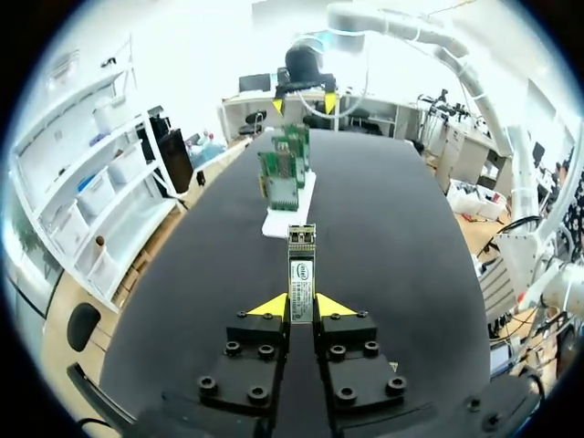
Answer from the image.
Prompt: Which has the larger depth value, pixel x=387, y=199 or pixel x=259, y=107?
Response: Pixel x=259, y=107.

Prompt: How long would a straight line from pixel x=305, y=209 to pixel x=387, y=199 be? (Unit: cm) Round it.
Response: Approx. 21 centimeters.

Prompt: What distance is pixel x=258, y=279 from the camera at? (Unit: cm) Round it.
Response: Approx. 30 centimeters.

Prompt: For the log: distance between pixel x=201, y=102 and pixel x=259, y=107? (Unit: cm) Round it.
Response: Approx. 117 centimeters.

Prompt: Of pixel x=139, y=179 and pixel x=304, y=208, which lies nearer to the camera?
Response: Pixel x=304, y=208.

Prompt: Can you tell how far pixel x=201, y=102 is from the camera? (Unit: cm) Round it.
Response: Approx. 196 centimeters.

